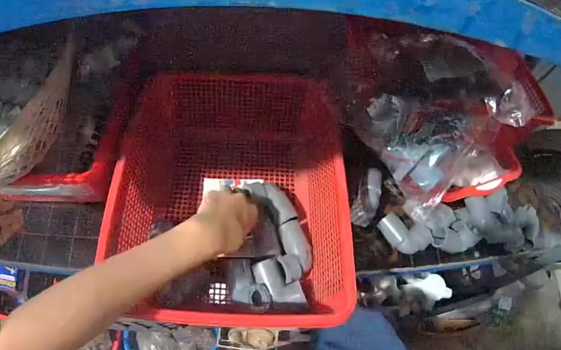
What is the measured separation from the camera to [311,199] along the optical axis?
1.639 ft

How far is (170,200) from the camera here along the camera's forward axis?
1.579ft

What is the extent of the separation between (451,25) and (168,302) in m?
0.394

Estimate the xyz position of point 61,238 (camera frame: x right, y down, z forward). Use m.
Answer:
(-0.329, 0.093, 0.435)

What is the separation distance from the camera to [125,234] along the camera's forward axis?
380mm

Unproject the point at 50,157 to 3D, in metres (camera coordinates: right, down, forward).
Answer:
(-0.299, -0.025, 0.374)

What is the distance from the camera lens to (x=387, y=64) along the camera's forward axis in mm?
434

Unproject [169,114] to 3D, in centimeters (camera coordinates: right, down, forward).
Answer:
(-15.9, -8.8, 47.4)

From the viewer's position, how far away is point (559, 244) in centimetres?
52.9

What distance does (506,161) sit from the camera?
1.677 ft

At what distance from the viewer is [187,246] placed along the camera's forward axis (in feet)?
1.020

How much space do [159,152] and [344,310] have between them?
33.1 cm

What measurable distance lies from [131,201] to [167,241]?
0.135m

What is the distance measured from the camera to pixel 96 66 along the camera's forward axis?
432 mm

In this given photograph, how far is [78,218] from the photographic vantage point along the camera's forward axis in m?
0.455
